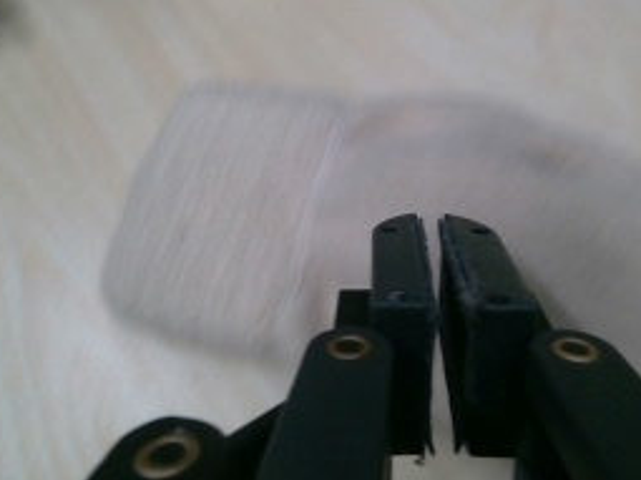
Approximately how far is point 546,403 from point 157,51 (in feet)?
0.594

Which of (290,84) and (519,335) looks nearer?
(519,335)

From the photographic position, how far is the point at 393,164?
159mm

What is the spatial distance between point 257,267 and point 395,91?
0.234ft

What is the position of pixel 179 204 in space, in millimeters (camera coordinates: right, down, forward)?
(-42, -11, 170)

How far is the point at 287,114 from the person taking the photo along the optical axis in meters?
0.175

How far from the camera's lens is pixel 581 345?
0.068 m

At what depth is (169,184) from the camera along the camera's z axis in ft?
0.569

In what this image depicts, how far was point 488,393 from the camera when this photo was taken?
0.074 meters

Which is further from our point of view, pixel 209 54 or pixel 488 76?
pixel 209 54

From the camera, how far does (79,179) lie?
0.180m

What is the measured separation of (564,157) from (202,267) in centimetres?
10.9

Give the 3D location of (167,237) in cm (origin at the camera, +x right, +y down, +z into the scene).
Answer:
(-4.5, -0.1, 16.6)

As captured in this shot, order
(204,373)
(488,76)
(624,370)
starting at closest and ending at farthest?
(624,370) → (204,373) → (488,76)

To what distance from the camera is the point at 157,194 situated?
0.173 m

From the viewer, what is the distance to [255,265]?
157 millimetres

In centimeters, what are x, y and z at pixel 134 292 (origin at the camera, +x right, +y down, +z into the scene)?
(-5.2, 1.5, 16.1)

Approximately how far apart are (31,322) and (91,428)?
0.037 meters

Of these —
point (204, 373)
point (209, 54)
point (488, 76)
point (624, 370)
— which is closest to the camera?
point (624, 370)

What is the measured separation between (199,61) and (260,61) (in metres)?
0.022

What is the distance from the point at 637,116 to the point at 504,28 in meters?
0.053

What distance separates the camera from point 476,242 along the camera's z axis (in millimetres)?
91

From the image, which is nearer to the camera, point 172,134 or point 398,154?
point 398,154
